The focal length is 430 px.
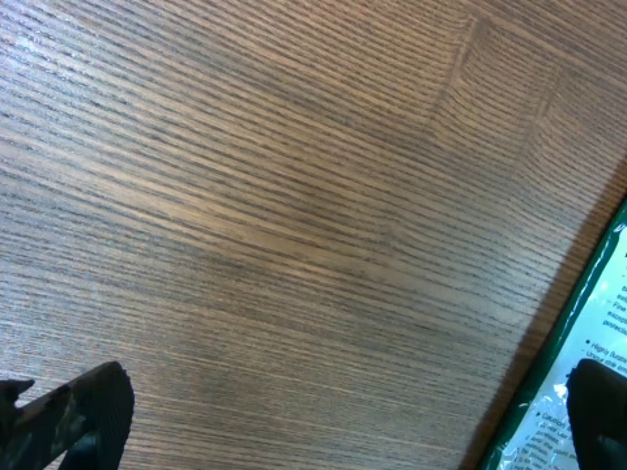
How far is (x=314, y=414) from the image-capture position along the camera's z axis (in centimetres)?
14.8

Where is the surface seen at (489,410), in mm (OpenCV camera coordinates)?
(69, 70, 161)

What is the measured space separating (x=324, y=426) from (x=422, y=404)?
0.04 meters

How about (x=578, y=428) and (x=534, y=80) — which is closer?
(x=578, y=428)

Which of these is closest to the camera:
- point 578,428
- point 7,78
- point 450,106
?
point 578,428

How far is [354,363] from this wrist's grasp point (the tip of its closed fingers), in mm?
54

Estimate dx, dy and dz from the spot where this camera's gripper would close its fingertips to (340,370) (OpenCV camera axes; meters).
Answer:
(0.001, 0.013, 0.052)

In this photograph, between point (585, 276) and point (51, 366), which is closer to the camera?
point (51, 366)

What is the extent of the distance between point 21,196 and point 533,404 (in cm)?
18.6

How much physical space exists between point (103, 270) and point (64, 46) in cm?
6.2

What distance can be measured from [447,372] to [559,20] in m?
0.13

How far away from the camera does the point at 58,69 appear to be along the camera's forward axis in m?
0.12

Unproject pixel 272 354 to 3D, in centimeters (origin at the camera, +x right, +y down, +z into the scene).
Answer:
(-1.3, 4.0, 14.2)

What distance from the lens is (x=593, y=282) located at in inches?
6.02

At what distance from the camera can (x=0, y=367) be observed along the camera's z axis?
129 millimetres

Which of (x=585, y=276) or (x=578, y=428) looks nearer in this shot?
(x=578, y=428)

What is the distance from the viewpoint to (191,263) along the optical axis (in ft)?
0.43

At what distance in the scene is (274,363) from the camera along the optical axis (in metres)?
0.14

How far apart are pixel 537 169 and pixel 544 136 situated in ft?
0.04

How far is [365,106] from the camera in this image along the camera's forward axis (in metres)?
0.13

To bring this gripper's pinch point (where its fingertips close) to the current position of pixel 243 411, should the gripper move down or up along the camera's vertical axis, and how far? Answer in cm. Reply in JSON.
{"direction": "down", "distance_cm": 2.5}

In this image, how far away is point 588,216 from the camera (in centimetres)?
15.4

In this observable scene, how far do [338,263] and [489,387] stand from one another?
0.08 meters

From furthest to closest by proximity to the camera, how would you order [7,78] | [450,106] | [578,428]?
1. [450,106]
2. [7,78]
3. [578,428]

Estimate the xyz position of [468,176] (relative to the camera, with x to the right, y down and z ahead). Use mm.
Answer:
(54, -20, 143)

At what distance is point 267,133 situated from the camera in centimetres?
13.0

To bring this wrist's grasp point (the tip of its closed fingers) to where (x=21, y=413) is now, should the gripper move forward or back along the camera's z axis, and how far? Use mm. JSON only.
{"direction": "back", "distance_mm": 20}
